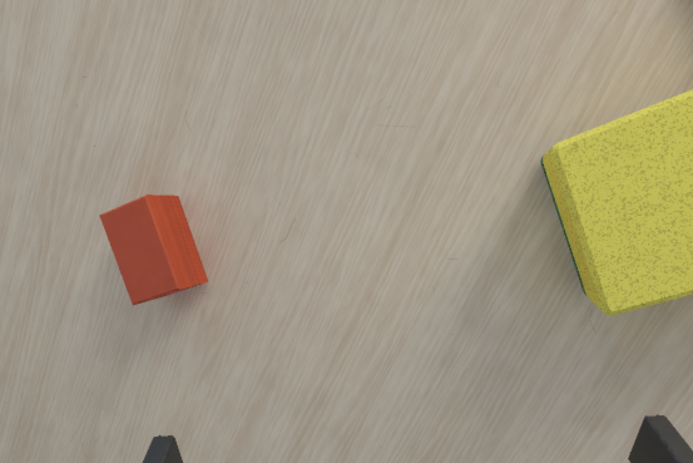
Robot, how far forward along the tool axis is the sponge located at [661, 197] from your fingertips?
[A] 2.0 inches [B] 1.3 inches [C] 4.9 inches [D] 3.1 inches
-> [D] 3.1 inches
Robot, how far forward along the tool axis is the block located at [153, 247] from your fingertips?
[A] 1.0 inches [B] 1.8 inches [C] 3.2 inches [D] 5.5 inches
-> [D] 5.5 inches
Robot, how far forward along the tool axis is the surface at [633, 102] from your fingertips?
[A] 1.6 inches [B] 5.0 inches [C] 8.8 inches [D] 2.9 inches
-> [B] 5.0 inches
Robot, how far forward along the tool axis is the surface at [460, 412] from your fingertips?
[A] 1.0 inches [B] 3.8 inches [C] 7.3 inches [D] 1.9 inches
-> [B] 3.8 inches
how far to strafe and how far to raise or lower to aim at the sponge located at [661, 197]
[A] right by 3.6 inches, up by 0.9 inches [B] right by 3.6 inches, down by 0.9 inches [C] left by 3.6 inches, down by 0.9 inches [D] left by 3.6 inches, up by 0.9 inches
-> [A] right by 3.6 inches, up by 0.9 inches
